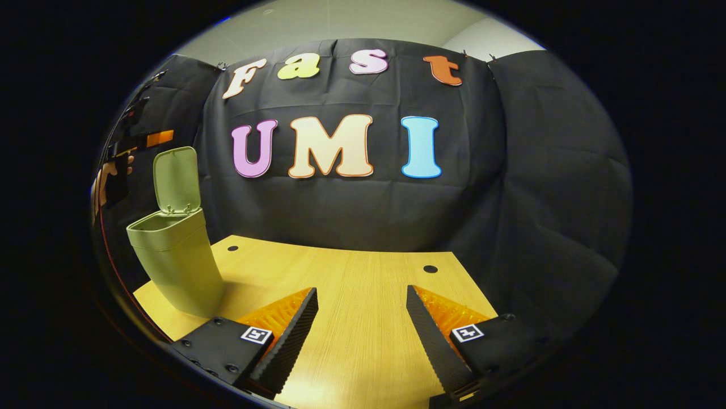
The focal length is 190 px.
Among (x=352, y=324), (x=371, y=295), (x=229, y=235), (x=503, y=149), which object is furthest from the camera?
(x=229, y=235)

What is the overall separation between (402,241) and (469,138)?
0.583 metres

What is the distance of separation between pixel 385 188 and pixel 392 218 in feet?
0.456

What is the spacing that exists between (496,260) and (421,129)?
2.524ft

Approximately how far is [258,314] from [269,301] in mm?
413

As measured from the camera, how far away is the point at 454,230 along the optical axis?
744 millimetres

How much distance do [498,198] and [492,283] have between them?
1.599 feet

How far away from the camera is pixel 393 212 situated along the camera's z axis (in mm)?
732

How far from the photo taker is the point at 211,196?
2.694 ft

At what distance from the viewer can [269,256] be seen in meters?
0.678

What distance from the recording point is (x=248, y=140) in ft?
2.285

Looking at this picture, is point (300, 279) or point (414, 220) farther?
point (414, 220)

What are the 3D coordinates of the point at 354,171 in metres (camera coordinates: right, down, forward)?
(-0.008, -0.226, 0.701)

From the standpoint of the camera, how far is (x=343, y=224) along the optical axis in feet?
2.541

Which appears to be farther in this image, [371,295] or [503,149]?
[503,149]

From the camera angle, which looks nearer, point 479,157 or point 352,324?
point 352,324

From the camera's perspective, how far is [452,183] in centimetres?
66.1

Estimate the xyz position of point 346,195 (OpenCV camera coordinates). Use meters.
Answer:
(-0.040, -0.122, 0.735)

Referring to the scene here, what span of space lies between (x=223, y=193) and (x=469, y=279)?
1207 mm

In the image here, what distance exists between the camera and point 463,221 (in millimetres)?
729

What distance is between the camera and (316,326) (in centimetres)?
36.0

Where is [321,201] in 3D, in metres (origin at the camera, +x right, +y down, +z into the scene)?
(-0.144, -0.099, 0.755)

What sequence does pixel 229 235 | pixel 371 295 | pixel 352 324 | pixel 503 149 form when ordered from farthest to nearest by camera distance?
1. pixel 229 235
2. pixel 503 149
3. pixel 371 295
4. pixel 352 324
